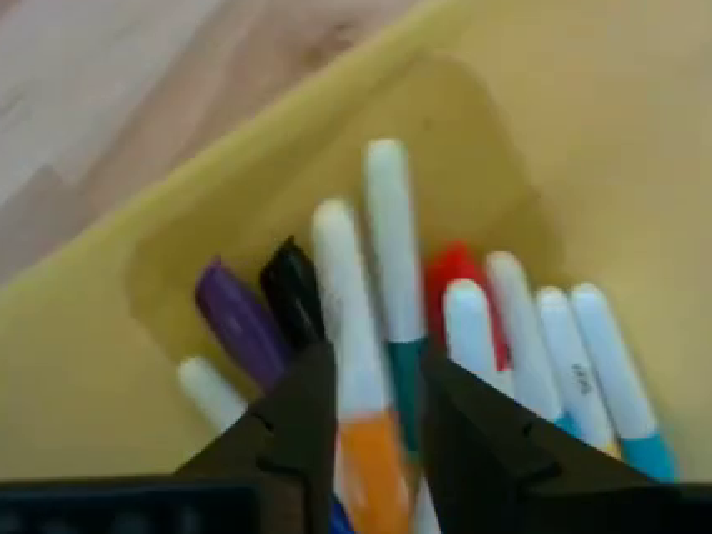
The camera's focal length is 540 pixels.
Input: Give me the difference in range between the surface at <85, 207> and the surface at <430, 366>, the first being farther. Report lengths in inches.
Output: About 1.4 inches
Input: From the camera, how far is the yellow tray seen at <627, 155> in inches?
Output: About 5.9 inches
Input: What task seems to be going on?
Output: Picking up a marker
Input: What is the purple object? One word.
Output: Marker
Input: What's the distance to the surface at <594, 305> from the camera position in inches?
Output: About 6.0 inches
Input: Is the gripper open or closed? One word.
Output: Open
